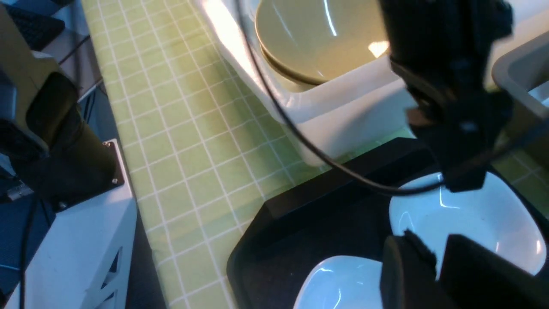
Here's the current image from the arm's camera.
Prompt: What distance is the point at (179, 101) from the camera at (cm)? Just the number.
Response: 58.3

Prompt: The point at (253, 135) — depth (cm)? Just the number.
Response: 52.2

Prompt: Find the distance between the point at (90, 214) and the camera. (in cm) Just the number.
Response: 50.5

